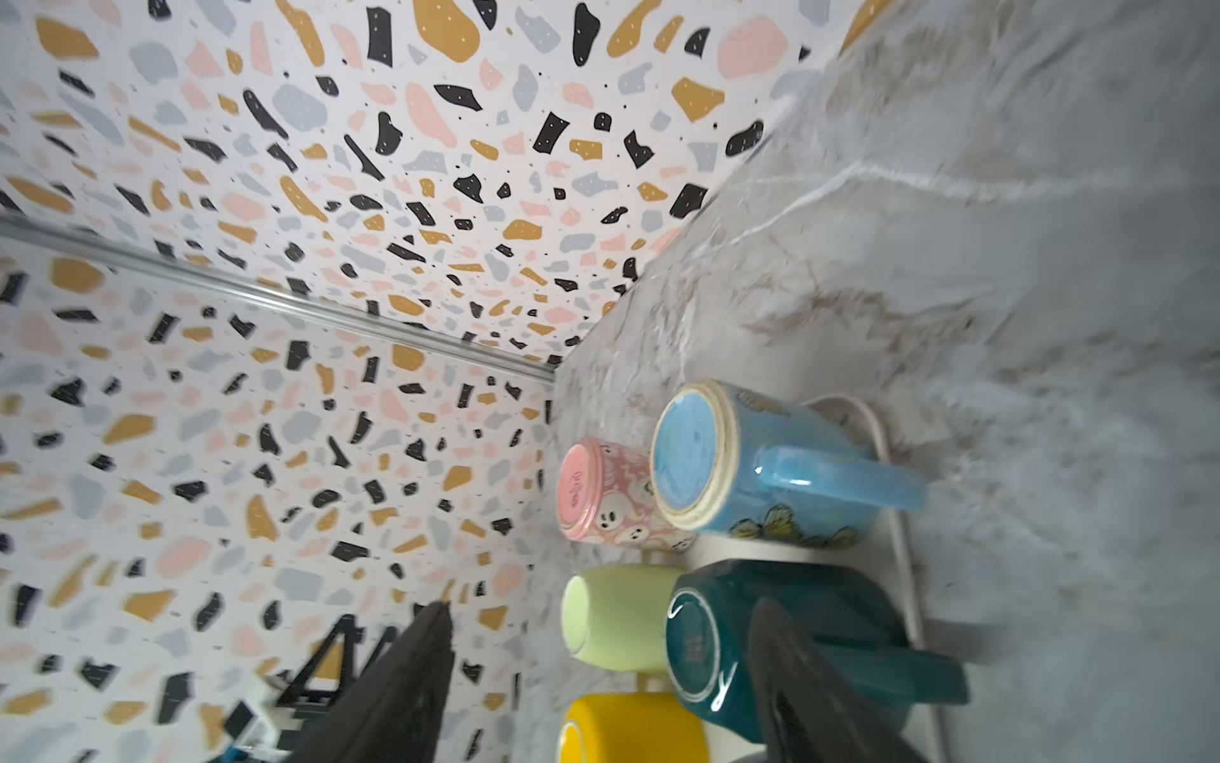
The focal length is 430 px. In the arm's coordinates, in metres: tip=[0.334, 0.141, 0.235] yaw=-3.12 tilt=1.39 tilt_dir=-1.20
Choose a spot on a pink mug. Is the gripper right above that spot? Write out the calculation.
Pink mug: pixel (595, 494)
Going straight down, the gripper lands at: (1076, 681)
Error right in the image ≈ -0.197 m
Error up in the image ≈ 0.138 m
Image right, in the arm's axes = (cos(yaw), sin(yaw)) = (cos(-3.12), sin(-3.12)) = (-1.000, -0.022)
Image up, in the arm's axes = (-sin(yaw), cos(yaw)) = (0.022, -1.000)
Move = error right * image right + error up * image up = -0.197 * (-1.000, -0.022) + 0.138 * (0.022, -1.000) = (0.200, -0.134) m
Goal = tip + move = (0.334, 0.141) + (0.200, -0.134) = (0.534, 0.007) m
Distance to move = sqrt(0.200^2 + (-0.134)^2) = 0.241 m
Lined up (within 0.02 m)? 0.241 >= 0.02, so no
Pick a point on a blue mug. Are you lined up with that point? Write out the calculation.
Blue mug: pixel (760, 463)
Going straight down, the gripper lands at: (1076, 681)
Error right in the image ≈ -0.037 m
Error up in the image ≈ 0.086 m
Image right, in the arm's axes = (cos(yaw), sin(yaw)) = (cos(-3.12), sin(-3.12)) = (-1.000, -0.022)
Image up, in the arm's axes = (-sin(yaw), cos(yaw)) = (0.022, -1.000)
Move = error right * image right + error up * image up = -0.037 * (-1.000, -0.022) + 0.086 * (0.022, -1.000) = (0.039, -0.085) m
Goal = tip + move = (0.334, 0.141) + (0.039, -0.085) = (0.373, 0.056) m
Distance to move = sqrt(0.039^2 + (-0.085)^2) = 0.094 m
Lined up (within 0.02 m)? 0.094 >= 0.02, so no
